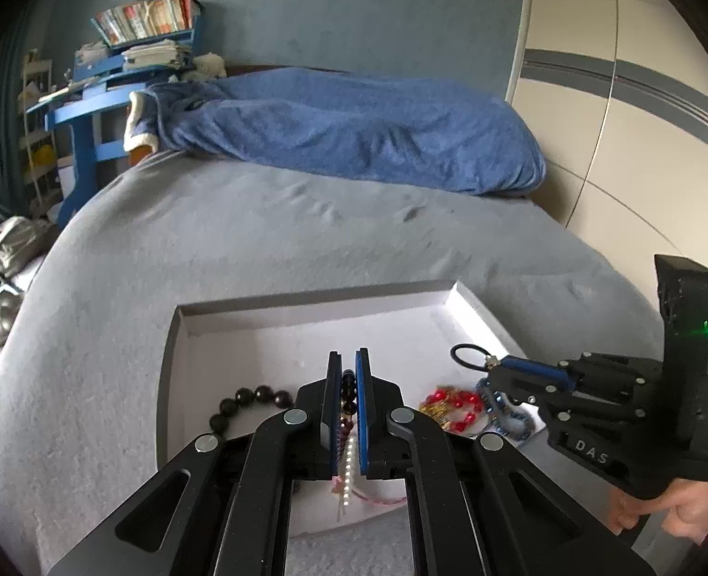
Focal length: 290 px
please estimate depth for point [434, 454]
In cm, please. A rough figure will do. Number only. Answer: 6
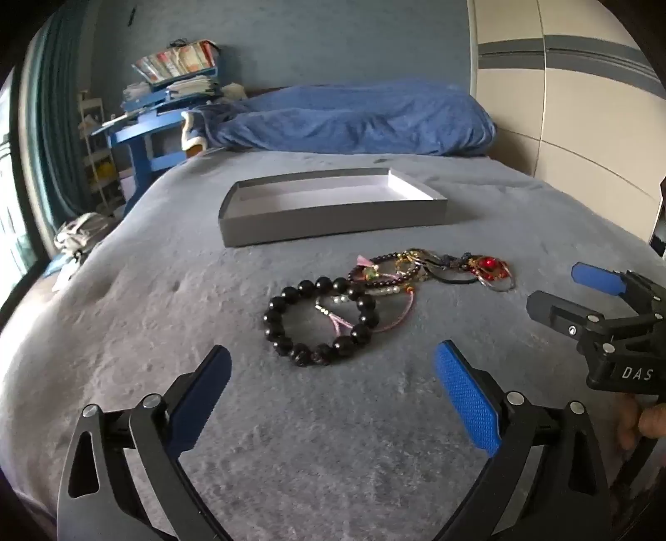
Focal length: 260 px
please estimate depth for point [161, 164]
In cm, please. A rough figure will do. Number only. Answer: 141
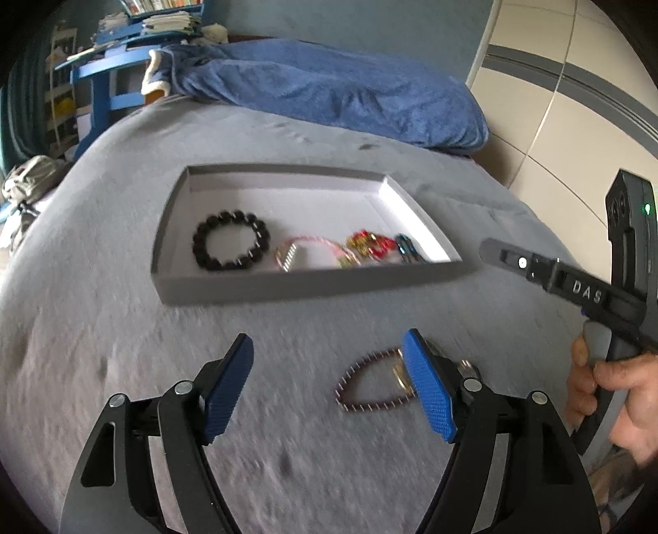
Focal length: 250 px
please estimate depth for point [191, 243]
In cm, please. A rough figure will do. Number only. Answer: 22
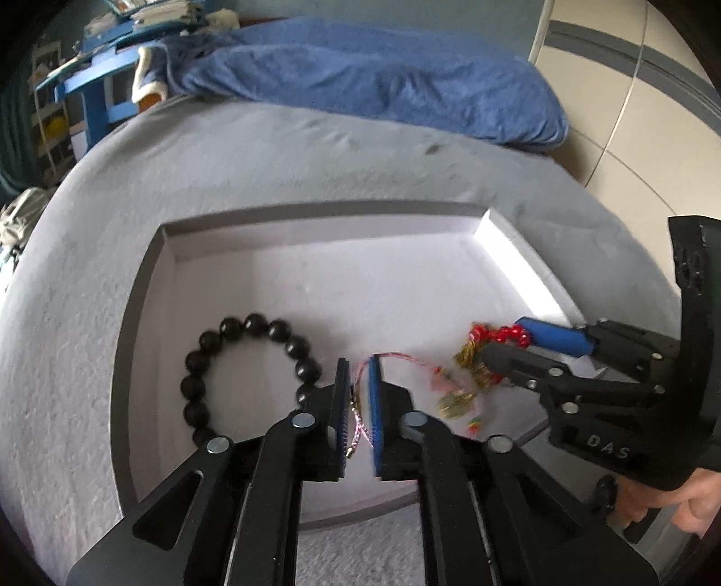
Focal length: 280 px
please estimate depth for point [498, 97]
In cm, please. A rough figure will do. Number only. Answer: 60
